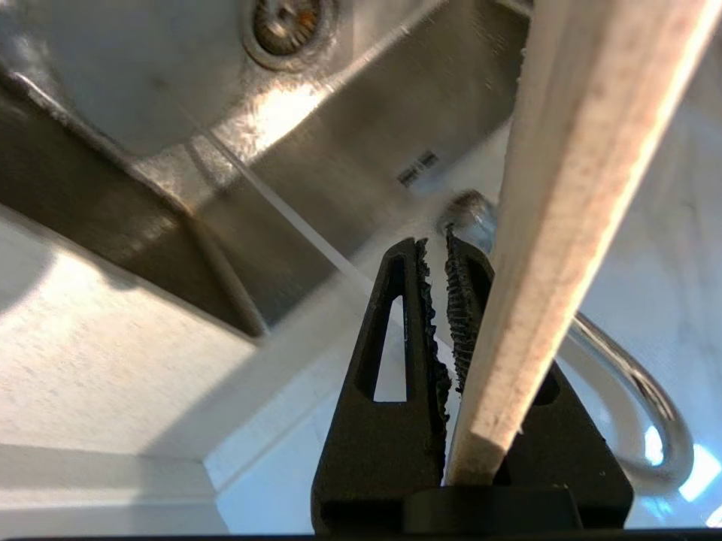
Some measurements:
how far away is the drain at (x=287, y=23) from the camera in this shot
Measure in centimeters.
53.1 centimeters

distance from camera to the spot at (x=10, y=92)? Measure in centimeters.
42.1 centimeters

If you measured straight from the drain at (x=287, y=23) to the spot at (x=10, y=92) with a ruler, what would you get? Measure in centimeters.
26.9 centimeters

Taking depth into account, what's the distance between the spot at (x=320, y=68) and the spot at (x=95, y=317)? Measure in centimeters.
38.7 centimeters

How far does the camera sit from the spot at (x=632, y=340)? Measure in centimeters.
50.4 centimeters

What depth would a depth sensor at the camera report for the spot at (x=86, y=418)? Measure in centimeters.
41.3 centimeters

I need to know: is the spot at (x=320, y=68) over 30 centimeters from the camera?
yes

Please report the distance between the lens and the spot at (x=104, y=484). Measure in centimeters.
43.3 centimeters

